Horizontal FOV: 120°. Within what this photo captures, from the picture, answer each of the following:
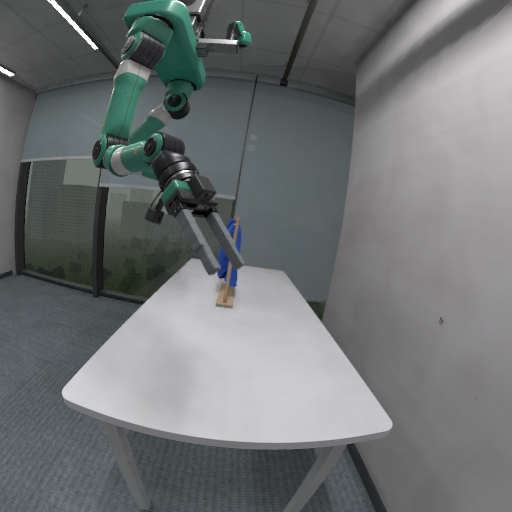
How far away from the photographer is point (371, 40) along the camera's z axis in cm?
113.9

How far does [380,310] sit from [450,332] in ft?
1.544

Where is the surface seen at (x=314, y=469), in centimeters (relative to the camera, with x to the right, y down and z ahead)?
(16.6, 60.6, 49.1)

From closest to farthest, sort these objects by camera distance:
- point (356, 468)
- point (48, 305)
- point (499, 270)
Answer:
point (499, 270), point (356, 468), point (48, 305)

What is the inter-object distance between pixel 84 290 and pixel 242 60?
3.038 metres

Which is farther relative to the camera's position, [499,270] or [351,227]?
[351,227]

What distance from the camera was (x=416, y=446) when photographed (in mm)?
571

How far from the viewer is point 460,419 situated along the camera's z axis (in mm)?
445

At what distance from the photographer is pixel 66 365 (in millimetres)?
1202

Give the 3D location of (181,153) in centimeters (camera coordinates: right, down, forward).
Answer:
(-13.4, -18.4, 39.8)

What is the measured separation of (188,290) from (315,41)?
6.534ft

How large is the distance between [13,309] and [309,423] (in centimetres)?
276.6

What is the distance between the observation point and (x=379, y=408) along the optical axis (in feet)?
1.435

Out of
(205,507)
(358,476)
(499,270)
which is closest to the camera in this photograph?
(499,270)

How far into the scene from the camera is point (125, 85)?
44.1cm

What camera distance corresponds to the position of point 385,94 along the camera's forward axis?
3.650ft

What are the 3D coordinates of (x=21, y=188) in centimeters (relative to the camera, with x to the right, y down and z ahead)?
(-313.1, -90.1, 209.0)

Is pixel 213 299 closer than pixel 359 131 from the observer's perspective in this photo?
Yes

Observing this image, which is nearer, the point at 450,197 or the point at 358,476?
the point at 450,197

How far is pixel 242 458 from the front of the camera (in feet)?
2.969

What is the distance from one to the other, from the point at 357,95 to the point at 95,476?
2.818 meters

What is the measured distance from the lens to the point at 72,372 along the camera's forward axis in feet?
3.824

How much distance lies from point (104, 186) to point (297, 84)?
7.414 feet
